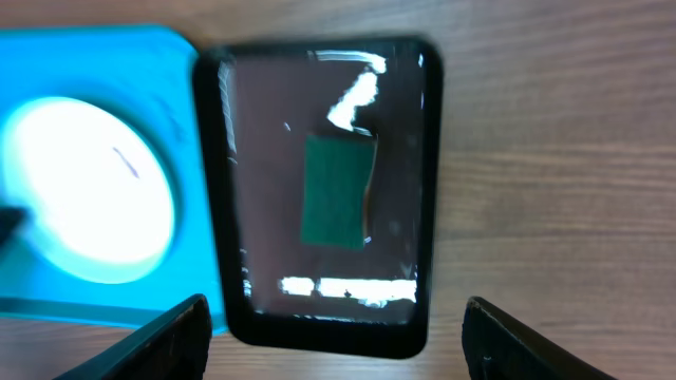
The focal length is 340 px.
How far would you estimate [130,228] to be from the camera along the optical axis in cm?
34.8

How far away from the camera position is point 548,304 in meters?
0.31

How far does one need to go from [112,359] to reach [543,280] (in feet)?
1.10

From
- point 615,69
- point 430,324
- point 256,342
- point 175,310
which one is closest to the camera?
point 175,310

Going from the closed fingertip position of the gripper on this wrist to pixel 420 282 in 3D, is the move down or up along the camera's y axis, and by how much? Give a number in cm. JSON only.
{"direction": "down", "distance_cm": 5.3}

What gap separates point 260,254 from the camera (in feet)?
1.10

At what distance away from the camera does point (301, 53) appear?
273mm

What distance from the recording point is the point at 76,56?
0.983ft

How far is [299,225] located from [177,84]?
0.16m

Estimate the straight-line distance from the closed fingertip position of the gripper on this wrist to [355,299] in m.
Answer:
0.25

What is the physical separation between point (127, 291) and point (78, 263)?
0.198 ft

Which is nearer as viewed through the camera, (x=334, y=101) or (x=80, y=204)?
(x=334, y=101)

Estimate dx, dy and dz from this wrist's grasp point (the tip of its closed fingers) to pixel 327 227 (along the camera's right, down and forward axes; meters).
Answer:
(-0.006, -0.002, 0.191)

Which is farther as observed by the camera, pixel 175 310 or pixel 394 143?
pixel 394 143

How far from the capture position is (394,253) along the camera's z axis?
315mm

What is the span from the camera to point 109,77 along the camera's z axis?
0.30 metres

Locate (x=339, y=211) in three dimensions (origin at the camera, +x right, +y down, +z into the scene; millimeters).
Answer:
(4, 19, 281)

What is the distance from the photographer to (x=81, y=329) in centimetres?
40.7

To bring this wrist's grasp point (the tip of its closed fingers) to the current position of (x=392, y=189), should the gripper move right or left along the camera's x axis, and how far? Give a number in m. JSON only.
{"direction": "right", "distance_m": 0.050}

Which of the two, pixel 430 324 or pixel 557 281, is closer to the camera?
pixel 557 281

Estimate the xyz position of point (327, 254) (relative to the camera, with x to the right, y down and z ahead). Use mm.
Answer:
(-7, 63, 326)

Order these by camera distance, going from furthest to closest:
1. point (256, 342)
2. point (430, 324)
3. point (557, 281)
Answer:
point (256, 342) > point (430, 324) > point (557, 281)

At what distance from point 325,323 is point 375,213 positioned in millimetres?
133

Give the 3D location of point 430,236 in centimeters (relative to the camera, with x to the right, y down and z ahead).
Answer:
(8.5, 4.3, 30.4)

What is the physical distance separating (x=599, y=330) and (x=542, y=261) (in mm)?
91

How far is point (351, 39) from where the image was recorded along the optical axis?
267mm

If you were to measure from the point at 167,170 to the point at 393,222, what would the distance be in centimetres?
21.7
